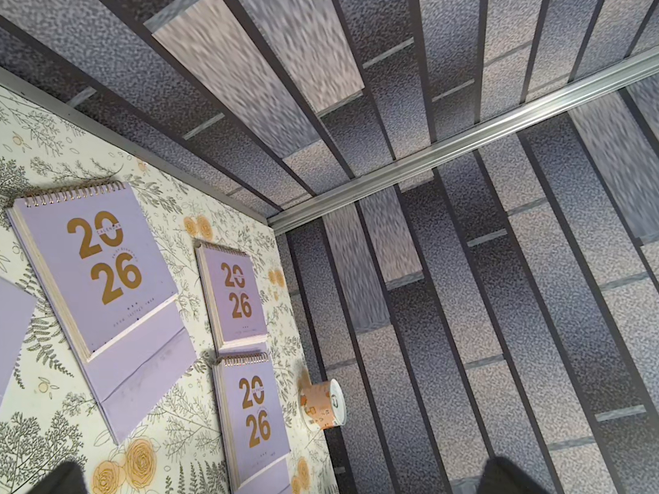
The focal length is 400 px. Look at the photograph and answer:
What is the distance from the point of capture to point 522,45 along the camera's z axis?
2.204 ft

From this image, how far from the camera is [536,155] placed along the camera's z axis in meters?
0.85

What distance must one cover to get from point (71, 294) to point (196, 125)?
313mm

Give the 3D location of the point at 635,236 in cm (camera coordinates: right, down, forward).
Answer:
(52.0, -1.7, 77.6)

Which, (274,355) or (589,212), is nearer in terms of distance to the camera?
(274,355)

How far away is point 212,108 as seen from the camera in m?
0.54

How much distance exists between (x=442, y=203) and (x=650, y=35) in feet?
1.36

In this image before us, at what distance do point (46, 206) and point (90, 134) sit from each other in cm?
13.3

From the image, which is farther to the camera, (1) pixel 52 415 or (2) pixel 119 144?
(2) pixel 119 144

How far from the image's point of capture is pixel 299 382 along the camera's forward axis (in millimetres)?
761

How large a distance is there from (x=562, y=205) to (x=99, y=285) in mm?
796

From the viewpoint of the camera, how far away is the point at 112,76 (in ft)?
1.41

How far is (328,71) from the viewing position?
0.57 metres

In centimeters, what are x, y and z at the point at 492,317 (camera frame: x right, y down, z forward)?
(30.0, 12.5, 81.4)

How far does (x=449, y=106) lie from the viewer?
76.6 cm

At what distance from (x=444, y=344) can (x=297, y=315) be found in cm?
31.1

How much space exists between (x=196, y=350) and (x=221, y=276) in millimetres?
123

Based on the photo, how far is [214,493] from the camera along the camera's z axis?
43.8cm

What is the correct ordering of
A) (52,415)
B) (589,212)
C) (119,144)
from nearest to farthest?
(52,415), (119,144), (589,212)

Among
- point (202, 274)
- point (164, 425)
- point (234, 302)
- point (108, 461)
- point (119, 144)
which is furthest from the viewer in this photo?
point (234, 302)

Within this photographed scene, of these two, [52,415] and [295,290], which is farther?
[295,290]

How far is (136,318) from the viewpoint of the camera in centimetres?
39.0

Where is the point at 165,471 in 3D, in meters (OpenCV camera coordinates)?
(-0.161, 0.206, 0.381)
